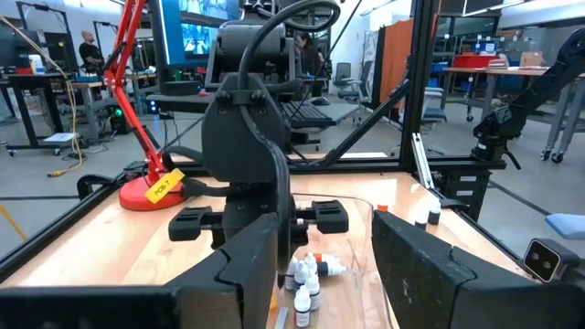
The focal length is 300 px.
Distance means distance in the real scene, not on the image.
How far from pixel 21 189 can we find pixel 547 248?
3.506 meters

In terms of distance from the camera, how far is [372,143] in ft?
12.594

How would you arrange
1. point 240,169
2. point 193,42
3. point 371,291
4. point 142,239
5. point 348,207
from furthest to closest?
point 193,42 → point 348,207 → point 142,239 → point 371,291 → point 240,169

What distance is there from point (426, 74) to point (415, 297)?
2.403 feet

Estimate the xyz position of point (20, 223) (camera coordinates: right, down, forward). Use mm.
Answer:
(-1917, 390, 2045)

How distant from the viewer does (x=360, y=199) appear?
24.53 inches

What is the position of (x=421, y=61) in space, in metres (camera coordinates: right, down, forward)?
(0.296, -0.248, 0.687)

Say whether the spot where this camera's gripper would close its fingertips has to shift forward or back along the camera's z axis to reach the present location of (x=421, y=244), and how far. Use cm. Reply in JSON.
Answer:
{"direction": "back", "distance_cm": 3.4}

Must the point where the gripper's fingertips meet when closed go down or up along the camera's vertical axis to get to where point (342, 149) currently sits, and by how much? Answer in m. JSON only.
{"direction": "up", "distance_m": 0.066}

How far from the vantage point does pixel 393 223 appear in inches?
3.57

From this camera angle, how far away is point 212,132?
0.206m

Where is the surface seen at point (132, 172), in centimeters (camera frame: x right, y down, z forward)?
(-38.1, 1.1, 69.2)

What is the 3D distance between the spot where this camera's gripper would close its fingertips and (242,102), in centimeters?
12.3

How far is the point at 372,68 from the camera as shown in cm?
458.3

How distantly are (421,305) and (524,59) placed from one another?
446.6cm

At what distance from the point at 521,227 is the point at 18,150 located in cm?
520.6

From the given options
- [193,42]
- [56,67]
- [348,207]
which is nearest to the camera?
[348,207]

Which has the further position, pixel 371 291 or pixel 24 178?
pixel 24 178

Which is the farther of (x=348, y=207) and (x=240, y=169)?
(x=348, y=207)

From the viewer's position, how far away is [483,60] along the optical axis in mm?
3528

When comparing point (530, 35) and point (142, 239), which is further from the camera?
point (530, 35)

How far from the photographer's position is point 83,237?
1.604 ft

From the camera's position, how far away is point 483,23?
4642 millimetres

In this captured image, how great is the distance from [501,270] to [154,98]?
52.19 inches

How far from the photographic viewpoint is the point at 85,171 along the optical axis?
2.967 meters

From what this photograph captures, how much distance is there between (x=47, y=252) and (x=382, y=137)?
404.2 cm

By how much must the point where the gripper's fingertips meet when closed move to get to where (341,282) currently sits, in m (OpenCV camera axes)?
(0.052, 0.136, 0.287)
